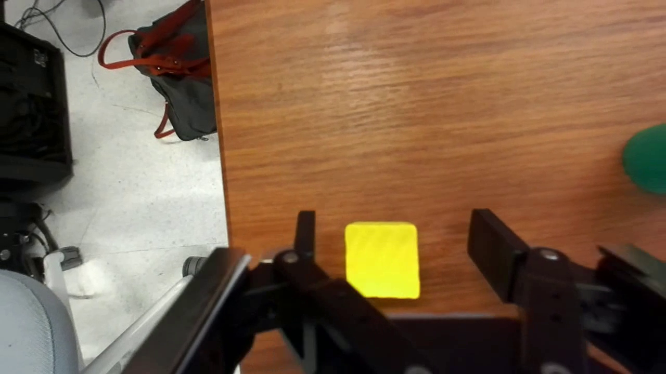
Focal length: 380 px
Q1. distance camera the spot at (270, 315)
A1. 11.6 centimetres from the camera.

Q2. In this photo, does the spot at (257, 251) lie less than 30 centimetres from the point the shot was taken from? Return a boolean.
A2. True

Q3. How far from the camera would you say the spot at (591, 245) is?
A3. Somewhere near 17.6 centimetres.

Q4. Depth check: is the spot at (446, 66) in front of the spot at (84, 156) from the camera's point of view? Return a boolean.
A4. True

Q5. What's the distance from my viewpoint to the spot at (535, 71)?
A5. Roughly 18.2 centimetres.

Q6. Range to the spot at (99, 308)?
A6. 105.3 centimetres or so.

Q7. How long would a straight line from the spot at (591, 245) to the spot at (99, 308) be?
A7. Straight line: 120.3 centimetres.

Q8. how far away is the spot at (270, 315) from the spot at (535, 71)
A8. My estimate is 16.3 centimetres.

